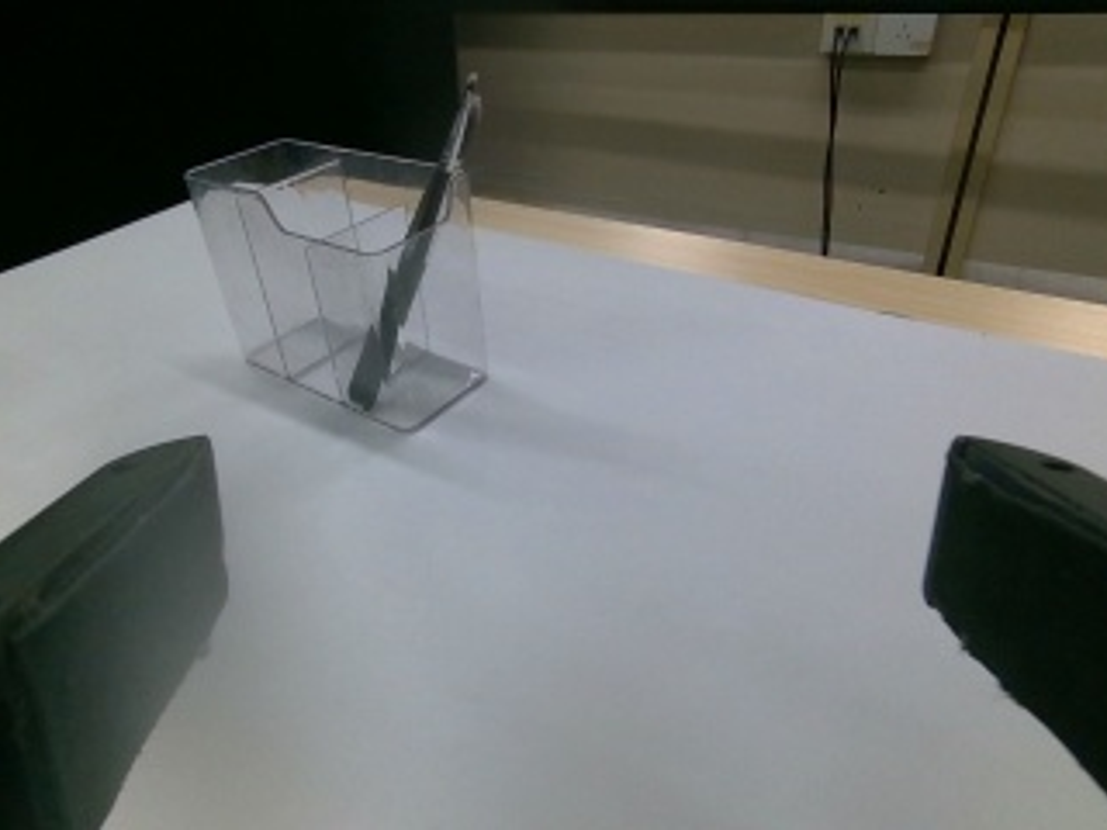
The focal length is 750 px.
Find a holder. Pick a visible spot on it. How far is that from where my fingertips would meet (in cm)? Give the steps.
Where the fingertips would meet: at (566, 457), depth ≈ 11.2 cm
Holder: at (302, 205), depth ≈ 34.7 cm
Ahead = object depth - fingertip depth = 34.7 - 11.2 = 23.5 cm
Right of the fingertips ≈ -10.3 cm
Down from the fingertips ≈ -10.3 cm
Distance = √(ahead² + right² + down²) = √(23.5² + (-10.3)² + (-10.3)²) = 27.6 cm
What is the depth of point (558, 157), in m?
1.684
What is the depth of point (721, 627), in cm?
23.3
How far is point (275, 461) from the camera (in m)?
0.323
